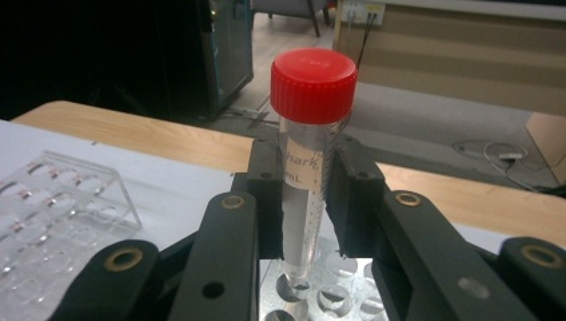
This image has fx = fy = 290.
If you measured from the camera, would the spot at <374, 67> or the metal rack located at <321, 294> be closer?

Closer: the metal rack located at <321, 294>

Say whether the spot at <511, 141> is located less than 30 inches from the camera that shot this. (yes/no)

No.

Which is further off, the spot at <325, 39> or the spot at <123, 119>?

The spot at <325, 39> is farther.

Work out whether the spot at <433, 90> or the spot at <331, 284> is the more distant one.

The spot at <433, 90>, I'd say.

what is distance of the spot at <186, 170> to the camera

13 inches or so.

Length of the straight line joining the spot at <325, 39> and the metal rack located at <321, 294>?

Looks like 128 inches.

